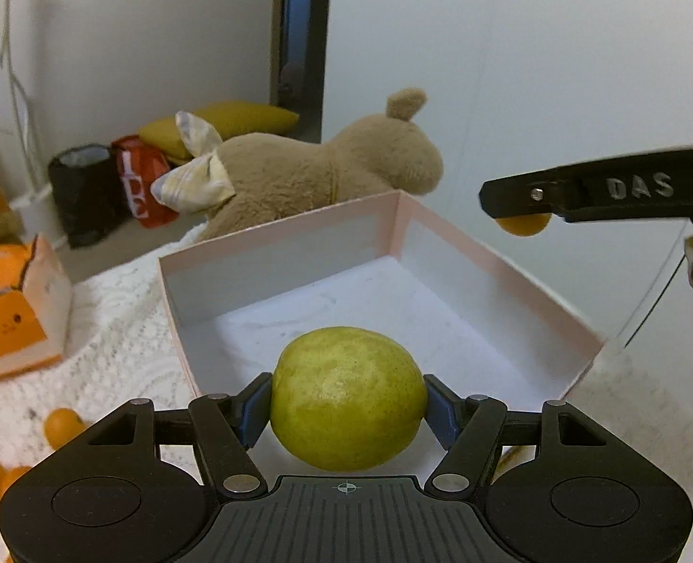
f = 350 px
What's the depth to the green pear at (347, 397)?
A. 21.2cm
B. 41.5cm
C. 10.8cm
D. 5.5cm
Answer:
C
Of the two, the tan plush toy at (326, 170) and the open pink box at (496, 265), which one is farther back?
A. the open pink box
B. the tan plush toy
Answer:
B
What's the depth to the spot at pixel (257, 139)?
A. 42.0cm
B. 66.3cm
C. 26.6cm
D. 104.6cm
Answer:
C
